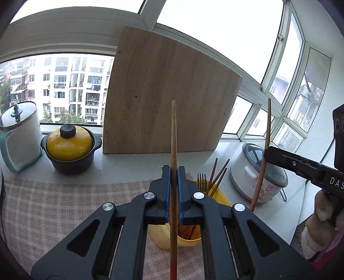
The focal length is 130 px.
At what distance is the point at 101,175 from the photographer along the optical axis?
1.123ft

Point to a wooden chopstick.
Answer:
[173, 138]

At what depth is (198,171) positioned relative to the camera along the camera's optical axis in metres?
0.514

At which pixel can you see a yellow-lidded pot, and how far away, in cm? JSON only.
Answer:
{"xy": [70, 148], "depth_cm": 26.2}

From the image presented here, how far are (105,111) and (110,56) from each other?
19.7 centimetres

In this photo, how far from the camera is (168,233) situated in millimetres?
153

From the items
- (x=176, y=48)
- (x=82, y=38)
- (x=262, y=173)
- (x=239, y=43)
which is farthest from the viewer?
(x=239, y=43)

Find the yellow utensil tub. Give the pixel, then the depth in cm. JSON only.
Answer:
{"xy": [221, 199], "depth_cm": 24.4}

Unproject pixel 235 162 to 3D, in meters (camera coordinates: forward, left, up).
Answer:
(0.520, -0.272, -0.115)

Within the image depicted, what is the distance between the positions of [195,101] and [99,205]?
46.3 centimetres

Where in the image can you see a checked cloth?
(54, 206)

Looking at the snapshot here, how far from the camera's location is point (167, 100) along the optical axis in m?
0.432

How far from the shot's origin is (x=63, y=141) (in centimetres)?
25.6

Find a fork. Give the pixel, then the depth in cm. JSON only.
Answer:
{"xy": [201, 179], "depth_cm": 26.3}

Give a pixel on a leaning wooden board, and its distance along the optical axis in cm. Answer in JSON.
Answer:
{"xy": [168, 97], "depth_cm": 42.7}

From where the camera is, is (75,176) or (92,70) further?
(92,70)

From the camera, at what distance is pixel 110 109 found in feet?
1.183

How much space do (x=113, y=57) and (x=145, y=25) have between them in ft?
0.518

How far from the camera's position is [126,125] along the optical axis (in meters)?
0.409

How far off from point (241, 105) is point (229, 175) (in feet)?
1.736

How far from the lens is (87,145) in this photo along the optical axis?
1.011 ft

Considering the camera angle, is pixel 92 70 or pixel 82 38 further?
pixel 92 70

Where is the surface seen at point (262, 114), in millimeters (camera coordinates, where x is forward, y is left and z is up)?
(1068, -886, 209)
